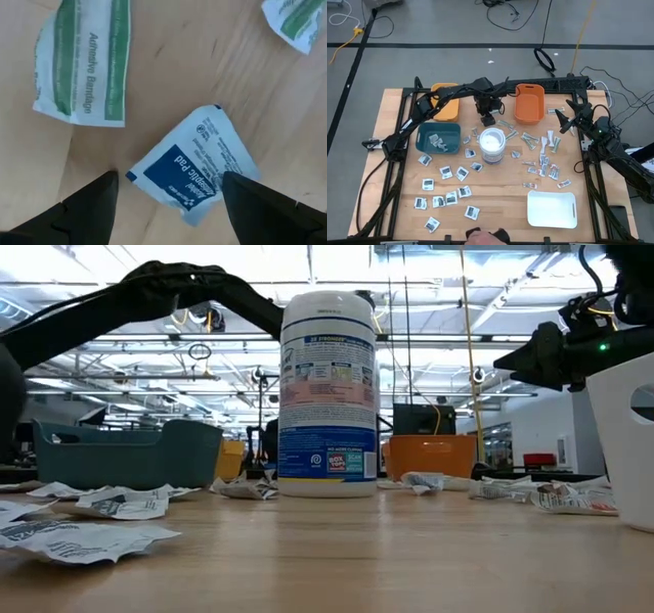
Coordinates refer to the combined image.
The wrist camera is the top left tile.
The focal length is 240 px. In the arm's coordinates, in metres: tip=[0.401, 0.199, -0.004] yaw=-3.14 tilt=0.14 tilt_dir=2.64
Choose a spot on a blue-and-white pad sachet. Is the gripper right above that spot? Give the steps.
Blue-and-white pad sachet: pixel (193, 165)
Spot straight below the gripper: (168, 180)
Gap right in the image: about 0.007 m
Gap up in the image: about 0.013 m
Image right, in the arm's axes = (cos(yaw), sin(yaw)) = (cos(-3.14), sin(-3.14)) = (-1.000, -0.002)
Image up, in the arm's axes = (-sin(yaw), cos(yaw)) = (0.002, -1.000)
Move = gap right * image right + gap up * image up = 0.007 * (-1.000, -0.002) + 0.013 * (0.002, -1.000) = (-0.007, -0.013) m
Target = tip + move = (0.401, 0.199) + (-0.007, -0.013) = (0.394, 0.186) m
Distance to move = sqrt((-0.007)^2 + (-0.013)^2) = 0.015 m
Lined up (within 0.02 m)? 0.015 < 0.02, so yes
